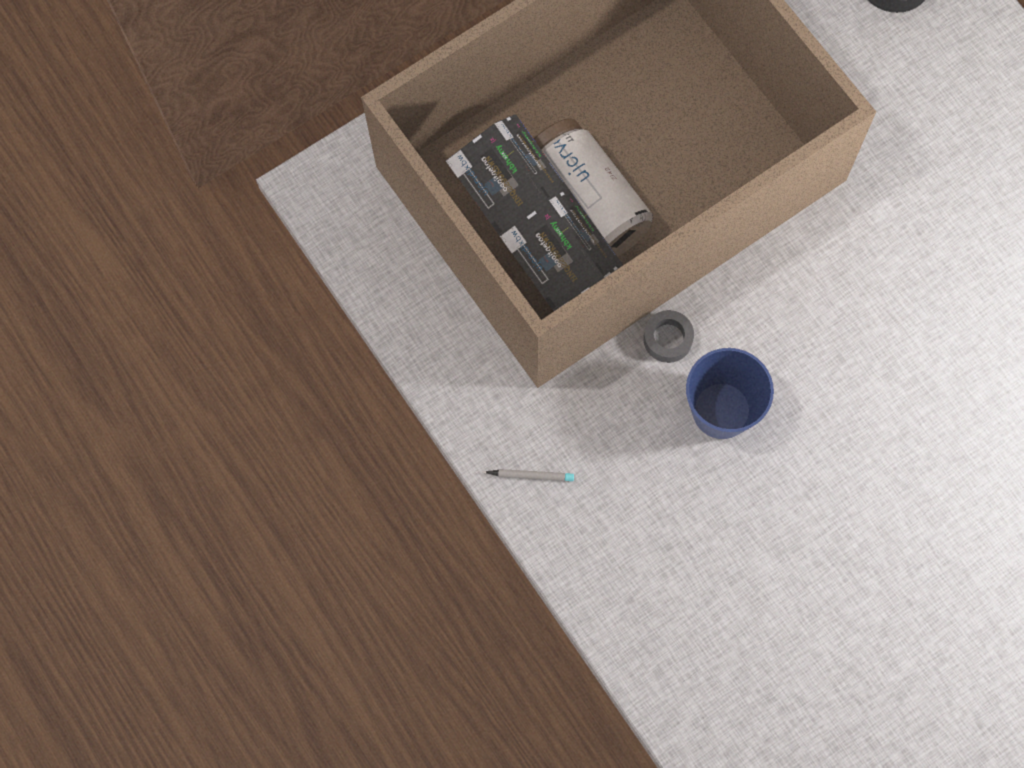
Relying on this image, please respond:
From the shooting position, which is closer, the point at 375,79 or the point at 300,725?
the point at 300,725

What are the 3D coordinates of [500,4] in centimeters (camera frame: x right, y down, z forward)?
(-1.8, -58.6, 270.2)

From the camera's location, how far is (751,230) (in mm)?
1786

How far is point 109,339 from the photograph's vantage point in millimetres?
2556

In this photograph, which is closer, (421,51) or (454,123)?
(454,123)

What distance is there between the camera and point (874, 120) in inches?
73.80

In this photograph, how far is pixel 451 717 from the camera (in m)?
2.396

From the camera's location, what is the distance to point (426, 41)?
2.662 m

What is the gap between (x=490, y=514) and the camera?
5.768 ft

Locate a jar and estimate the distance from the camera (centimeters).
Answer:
(596, 184), 176.9 centimeters

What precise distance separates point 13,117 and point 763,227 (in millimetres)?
1349

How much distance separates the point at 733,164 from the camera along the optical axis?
185.9cm

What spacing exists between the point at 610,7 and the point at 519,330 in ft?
1.301

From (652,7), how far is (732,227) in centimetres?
32.2

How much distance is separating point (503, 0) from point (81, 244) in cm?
74.3

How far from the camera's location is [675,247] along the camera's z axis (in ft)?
5.449

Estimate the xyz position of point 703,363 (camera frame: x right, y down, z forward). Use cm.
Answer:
(18.9, -2.0, 173.0)

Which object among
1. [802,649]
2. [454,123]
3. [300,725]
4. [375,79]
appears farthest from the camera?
[375,79]

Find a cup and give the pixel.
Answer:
[728, 392]
